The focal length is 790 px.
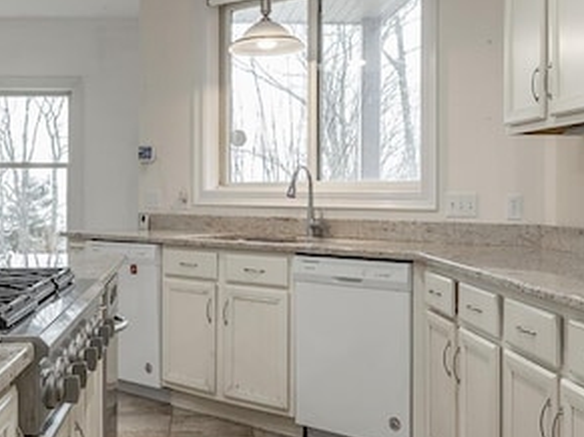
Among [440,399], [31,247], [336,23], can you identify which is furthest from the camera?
[31,247]

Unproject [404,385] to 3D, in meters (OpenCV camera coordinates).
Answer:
(0.43, 0.65, 3.13)

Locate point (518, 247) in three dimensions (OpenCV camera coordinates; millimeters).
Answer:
(916, 117, 3274)

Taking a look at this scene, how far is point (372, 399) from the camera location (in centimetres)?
323

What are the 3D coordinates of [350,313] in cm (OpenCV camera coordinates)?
(23, 39, 325)

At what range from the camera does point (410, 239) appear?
371 centimetres

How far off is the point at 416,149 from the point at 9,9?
3.87 m

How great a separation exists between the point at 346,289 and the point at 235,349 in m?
0.73

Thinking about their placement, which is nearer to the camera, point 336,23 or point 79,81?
point 336,23

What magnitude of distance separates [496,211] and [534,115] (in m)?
0.85

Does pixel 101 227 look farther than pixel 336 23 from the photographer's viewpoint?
Yes

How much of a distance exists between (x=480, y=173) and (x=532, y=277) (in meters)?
1.35

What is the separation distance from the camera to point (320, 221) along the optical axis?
4.05 meters

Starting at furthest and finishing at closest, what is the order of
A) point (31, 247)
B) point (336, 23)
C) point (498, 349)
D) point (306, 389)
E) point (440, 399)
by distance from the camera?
point (31, 247) > point (336, 23) > point (306, 389) > point (440, 399) > point (498, 349)

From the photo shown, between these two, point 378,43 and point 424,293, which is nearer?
point 424,293

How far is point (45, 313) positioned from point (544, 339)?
48.8 inches

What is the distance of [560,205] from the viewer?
10.2 ft

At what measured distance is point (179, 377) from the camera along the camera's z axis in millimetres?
3943

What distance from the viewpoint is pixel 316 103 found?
4.22m

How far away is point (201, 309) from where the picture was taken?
3817 mm

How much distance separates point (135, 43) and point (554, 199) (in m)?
4.37

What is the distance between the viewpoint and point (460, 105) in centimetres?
354

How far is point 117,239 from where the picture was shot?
13.6 feet
